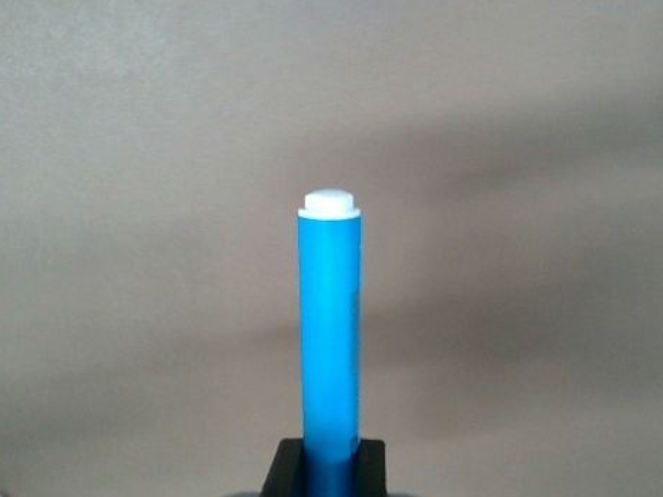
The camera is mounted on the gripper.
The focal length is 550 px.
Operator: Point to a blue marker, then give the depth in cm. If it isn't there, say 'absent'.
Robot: (331,343), 13.5 cm
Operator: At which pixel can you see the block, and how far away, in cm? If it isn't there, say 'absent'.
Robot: absent
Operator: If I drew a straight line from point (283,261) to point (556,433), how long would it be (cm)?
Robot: 17.0 cm.
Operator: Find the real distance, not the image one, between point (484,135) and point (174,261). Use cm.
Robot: 15.3 cm.
